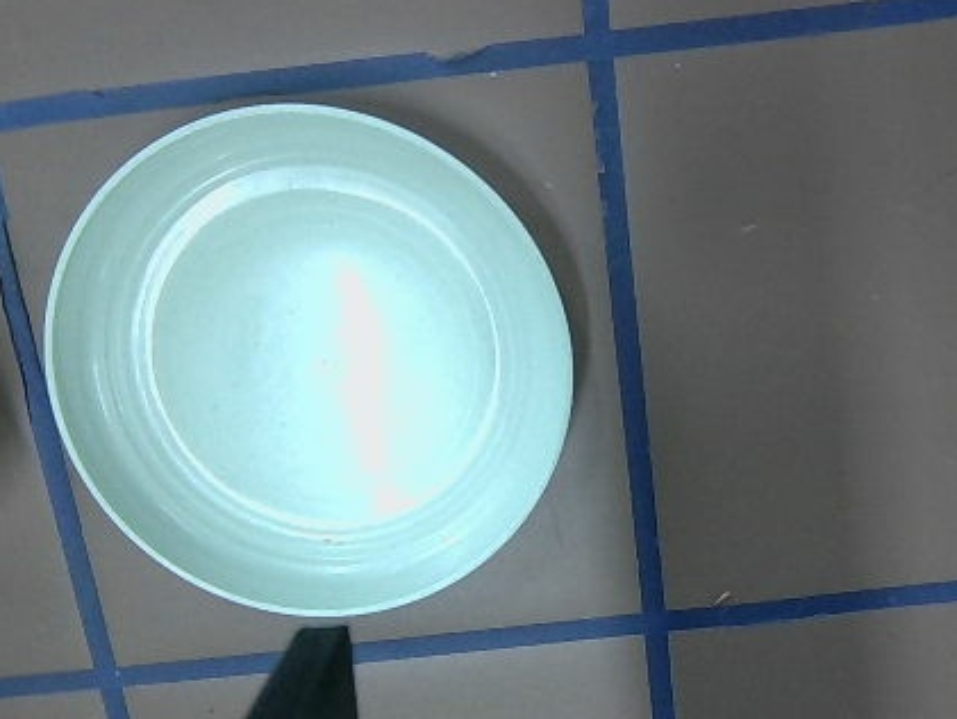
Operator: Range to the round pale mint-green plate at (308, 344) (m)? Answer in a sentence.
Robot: The estimated depth of the round pale mint-green plate at (308, 344) from the camera is 0.417m.
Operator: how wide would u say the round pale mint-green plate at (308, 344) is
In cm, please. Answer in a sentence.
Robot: To fit around the round pale mint-green plate at (308, 344), the fingers should spread 19.8cm.
